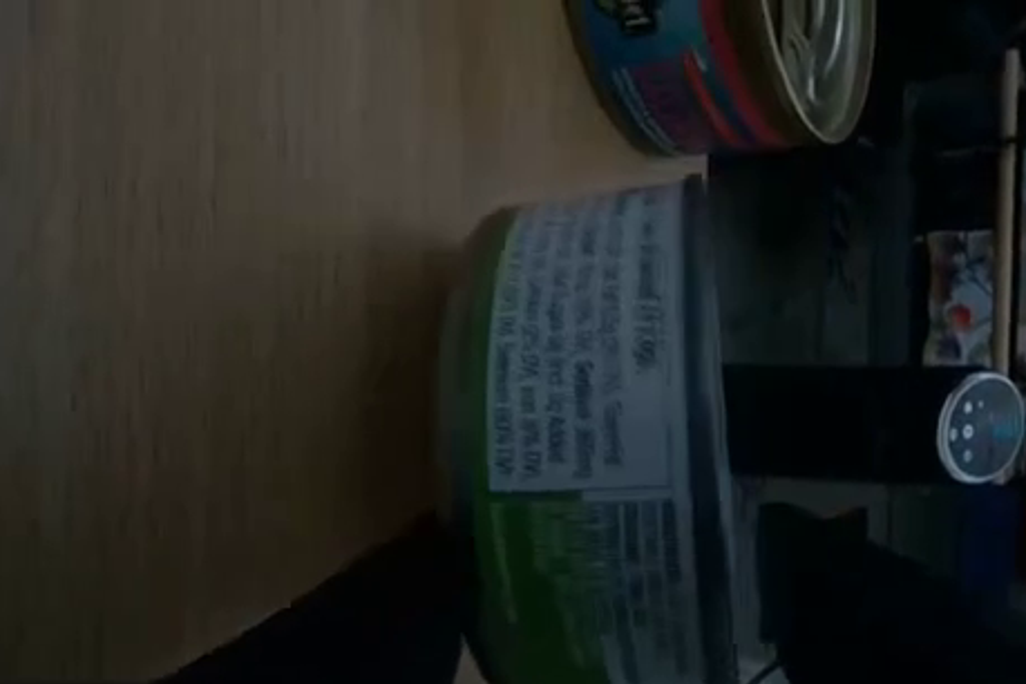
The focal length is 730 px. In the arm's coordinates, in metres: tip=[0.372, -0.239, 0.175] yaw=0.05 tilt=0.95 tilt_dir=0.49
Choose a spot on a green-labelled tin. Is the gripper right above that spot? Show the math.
Green-labelled tin: at (597, 457)
Going straight down, the gripper lands at: (450, 509)
Error right in the picture ≈ -0.020 m (measured in the arm's xy plane; from this camera angle, the point appears right of the landing spot)
Error up in the picture ≈ 0.013 m
Picture right, in the arm's axes = (cos(yaw), sin(yaw)) = (cos(0.05), sin(0.05)) = (0.999, 0.050)
Picture up, in the arm's axes = (-sin(yaw), cos(yaw)) = (-0.050, 0.999)
Move = error right * picture right + error up * picture up = -0.020 * (0.999, 0.050) + 0.013 * (-0.050, 0.999) = (-0.021, 0.012) m
Goal = tip + move = (0.372, -0.239) + (-0.021, 0.012) = (0.351, -0.227) m
Distance to move = sqrt((-0.021)^2 + 0.012^2) = 0.024 m
Lined up (within 0.02 m)? 0.024 >= 0.02, so no
